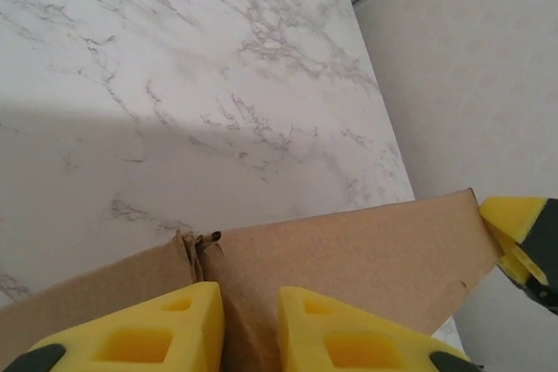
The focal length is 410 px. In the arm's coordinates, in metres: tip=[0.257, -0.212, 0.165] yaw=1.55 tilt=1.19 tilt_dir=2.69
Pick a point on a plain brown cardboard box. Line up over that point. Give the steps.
Plain brown cardboard box: at (403, 261)
Where the gripper would land: (237, 308)
Gap right in the image ~ 0.098 m
Gap up in the image ~ 0.033 m
Image right, in the arm's axes = (cos(yaw), sin(yaw)) = (cos(1.55), sin(1.55)) = (0.021, 1.000)
Image up, in the arm's axes = (-sin(yaw), cos(yaw)) = (-1.000, 0.021)
Move = gap right * image right + gap up * image up = 0.098 * (0.021, 1.000) + 0.033 * (-1.000, 0.021) = (-0.031, 0.099) m
New position = tip + move = (0.257, -0.212) + (-0.031, 0.099) = (0.226, -0.113) m
Length of the move = sqrt((-0.031)**2 + 0.099**2) = 0.104 m
Lined up before the move (within 0.02 m)? 0.104 >= 0.02, so no
